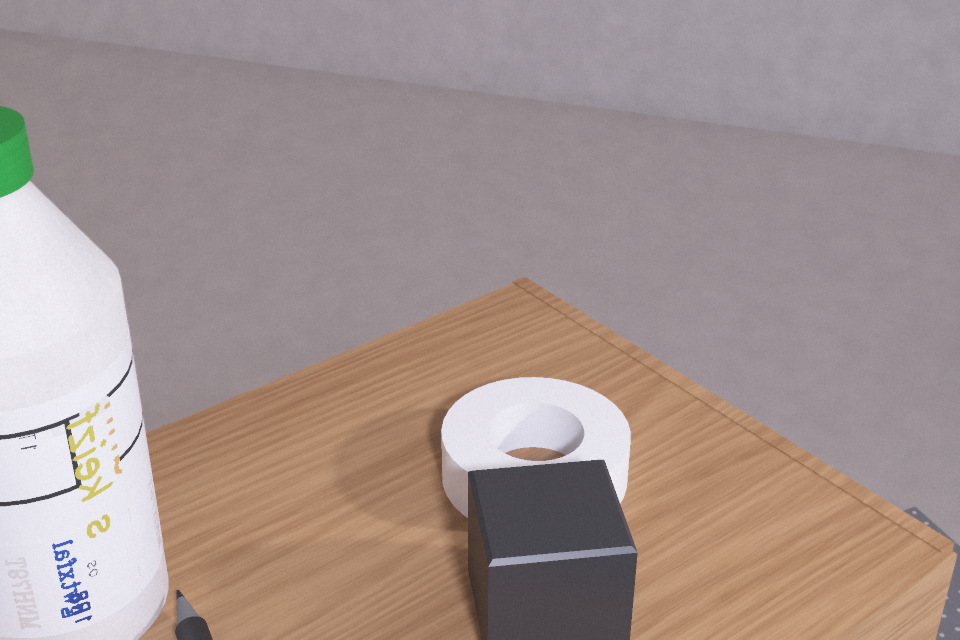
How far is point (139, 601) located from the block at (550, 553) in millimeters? 120 millimetres.
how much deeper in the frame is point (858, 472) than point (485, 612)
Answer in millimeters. 1994 millimetres.
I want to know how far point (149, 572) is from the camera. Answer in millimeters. 389 millimetres.
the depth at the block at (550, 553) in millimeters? 363 millimetres.
